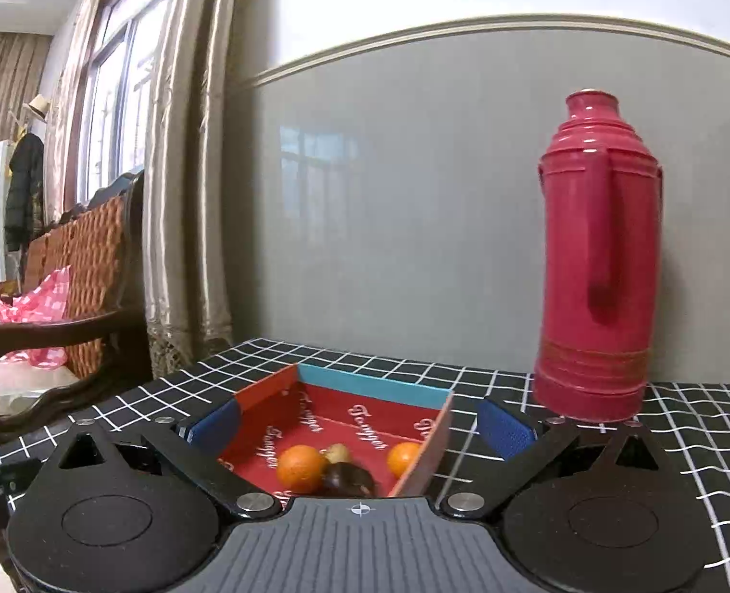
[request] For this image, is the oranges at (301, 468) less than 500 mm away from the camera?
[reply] yes
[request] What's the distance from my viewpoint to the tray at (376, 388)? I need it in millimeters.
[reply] 331
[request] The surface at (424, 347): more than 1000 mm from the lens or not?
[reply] no
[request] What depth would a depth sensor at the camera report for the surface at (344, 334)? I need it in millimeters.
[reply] 631
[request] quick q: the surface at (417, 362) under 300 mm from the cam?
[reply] no
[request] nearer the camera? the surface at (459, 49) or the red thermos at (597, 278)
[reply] red thermos at (597, 278)
